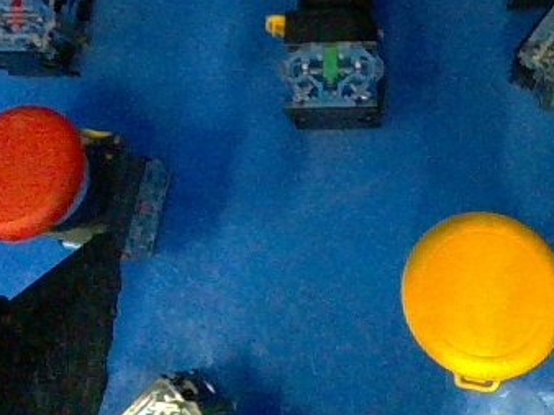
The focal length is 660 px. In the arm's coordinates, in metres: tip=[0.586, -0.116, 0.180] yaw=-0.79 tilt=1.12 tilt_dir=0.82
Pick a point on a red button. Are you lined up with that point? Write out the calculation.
Red button: pixel (18, 173)
Where the gripper would land if it went straight down: (366, 402)
Offset right in the picture ≈ -0.092 m
Offset up in the picture ≈ 0.043 m
Picture right, in the arm's axes = (cos(yaw), sin(yaw)) = (cos(-0.79), sin(-0.79)) = (0.704, -0.710)
Picture up, in the arm's axes = (-sin(yaw), cos(yaw)) = (0.710, 0.704)
Move = offset right × picture right + offset up × picture up = -0.092 × (0.704, -0.710) + 0.043 × (0.710, 0.704) = (-0.034, 0.096) m
Target = tip + move = (0.586, -0.116) + (-0.034, 0.096) = (0.552, -0.020) m
Length of the move = √((-0.034)² + 0.096²) = 0.102 m
Lined up (within 0.02 m)? 0.102 ≥ 0.02, so no
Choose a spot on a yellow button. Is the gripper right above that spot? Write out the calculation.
Yellow button: pixel (484, 294)
Where the gripper would land if it went straight down: (366, 402)
Offset right in the picture ≈ 0.024 m
Offset up in the picture ≈ 0.009 m
Picture right, in the arm's axes = (cos(yaw), sin(yaw)) = (cos(-0.79), sin(-0.79)) = (0.704, -0.710)
Picture up, in the arm's axes = (-sin(yaw), cos(yaw)) = (0.710, 0.704)
Move = offset right × picture right + offset up × picture up = 0.024 × (0.704, -0.710) + 0.009 × (0.710, 0.704) = (0.023, -0.011) m
Target = tip + move = (0.586, -0.116) + (0.023, -0.011) = (0.609, -0.127) m
Length of the move = √(0.023² + (-0.011)²) = 0.025 m
Lined up (within 0.02 m)? 0.025 ≥ 0.02, so no
